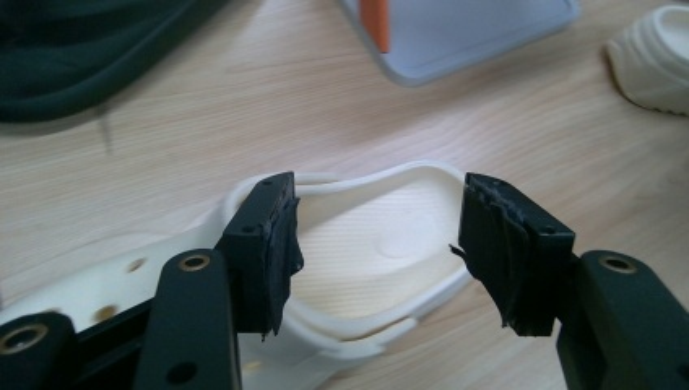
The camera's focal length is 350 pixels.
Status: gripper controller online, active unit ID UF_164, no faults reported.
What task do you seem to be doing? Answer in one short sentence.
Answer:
I seem to be reaching to pick up a cream clog.
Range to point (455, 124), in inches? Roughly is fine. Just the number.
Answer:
12
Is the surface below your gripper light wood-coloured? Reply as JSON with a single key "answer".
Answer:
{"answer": "yes"}
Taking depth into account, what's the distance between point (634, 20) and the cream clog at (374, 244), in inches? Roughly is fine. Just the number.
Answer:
16
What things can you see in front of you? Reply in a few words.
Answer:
Cream clogs, grey tray, orange item, dark green object
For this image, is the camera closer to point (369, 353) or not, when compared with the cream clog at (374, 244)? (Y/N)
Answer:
Y
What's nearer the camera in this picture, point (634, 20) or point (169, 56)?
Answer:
point (169, 56)
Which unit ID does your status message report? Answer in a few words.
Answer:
UF_164
